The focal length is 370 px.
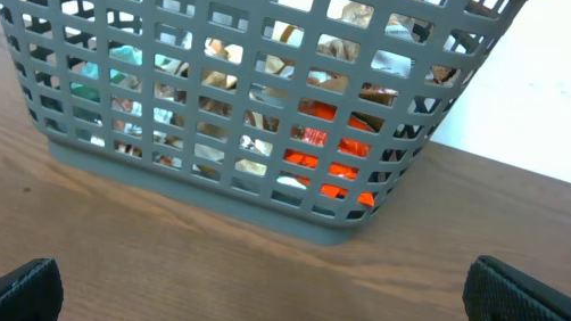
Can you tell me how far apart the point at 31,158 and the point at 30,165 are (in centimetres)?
1.1

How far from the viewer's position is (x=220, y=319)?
26.8 cm

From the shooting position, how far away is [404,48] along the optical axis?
22.7 cm

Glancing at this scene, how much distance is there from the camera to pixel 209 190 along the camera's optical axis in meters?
0.340

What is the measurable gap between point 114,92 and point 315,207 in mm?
193

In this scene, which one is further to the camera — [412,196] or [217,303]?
[412,196]

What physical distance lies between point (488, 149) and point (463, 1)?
0.481 metres

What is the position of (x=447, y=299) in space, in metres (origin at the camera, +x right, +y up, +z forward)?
(0.146, -0.126, 0.342)

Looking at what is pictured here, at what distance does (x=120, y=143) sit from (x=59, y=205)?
7.4 cm

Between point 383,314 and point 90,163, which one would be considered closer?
point 383,314

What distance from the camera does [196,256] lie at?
308 mm

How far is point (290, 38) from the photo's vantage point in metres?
0.254

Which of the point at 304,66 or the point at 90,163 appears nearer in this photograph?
the point at 304,66

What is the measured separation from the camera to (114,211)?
32.5 cm

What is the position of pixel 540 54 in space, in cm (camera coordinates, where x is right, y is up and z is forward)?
(36.3, 15.2, 53.9)

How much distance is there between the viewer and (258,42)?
23.5 cm

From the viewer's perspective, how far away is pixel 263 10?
0.732 feet

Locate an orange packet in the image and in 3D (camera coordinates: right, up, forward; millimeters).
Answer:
[339, 167], at (42, -6, 296)
